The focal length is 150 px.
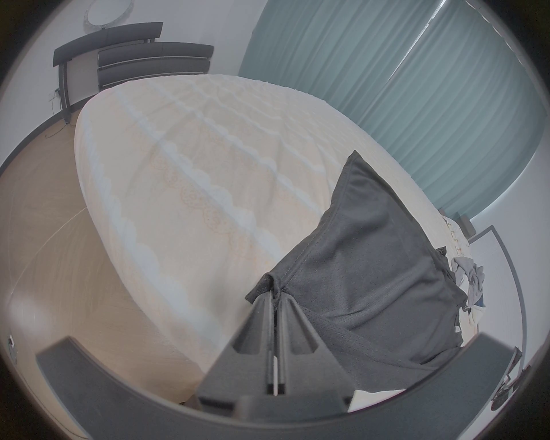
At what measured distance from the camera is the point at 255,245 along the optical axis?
115mm

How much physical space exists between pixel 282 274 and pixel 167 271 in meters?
0.079

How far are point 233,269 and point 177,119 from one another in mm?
207

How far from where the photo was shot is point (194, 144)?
0.478 ft

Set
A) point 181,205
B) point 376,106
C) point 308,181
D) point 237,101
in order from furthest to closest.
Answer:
1. point 376,106
2. point 237,101
3. point 308,181
4. point 181,205

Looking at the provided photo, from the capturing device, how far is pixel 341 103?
114.3 cm

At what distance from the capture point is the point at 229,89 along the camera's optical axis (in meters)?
0.291

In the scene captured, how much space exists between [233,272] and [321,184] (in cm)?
16.5

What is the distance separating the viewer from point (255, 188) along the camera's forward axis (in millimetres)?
145

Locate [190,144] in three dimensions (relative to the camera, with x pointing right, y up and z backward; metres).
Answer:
(-0.094, 0.086, -0.143)

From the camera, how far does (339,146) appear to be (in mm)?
348

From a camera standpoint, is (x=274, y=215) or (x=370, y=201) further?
(x=370, y=201)

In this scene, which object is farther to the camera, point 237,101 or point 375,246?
point 237,101

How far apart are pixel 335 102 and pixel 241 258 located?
1.718 metres

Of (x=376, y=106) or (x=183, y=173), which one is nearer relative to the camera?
(x=183, y=173)

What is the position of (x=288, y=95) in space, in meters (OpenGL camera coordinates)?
(0.059, 0.515, -0.502)

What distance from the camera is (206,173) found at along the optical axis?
132 millimetres

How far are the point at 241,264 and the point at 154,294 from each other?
0.064 meters

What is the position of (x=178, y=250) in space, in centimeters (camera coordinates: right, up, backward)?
(-6.5, -2.1, -9.1)

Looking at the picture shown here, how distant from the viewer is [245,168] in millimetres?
155

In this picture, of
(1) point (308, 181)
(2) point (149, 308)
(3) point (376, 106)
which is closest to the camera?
(2) point (149, 308)

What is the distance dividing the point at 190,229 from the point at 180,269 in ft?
0.098

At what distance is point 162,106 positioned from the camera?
0.160m
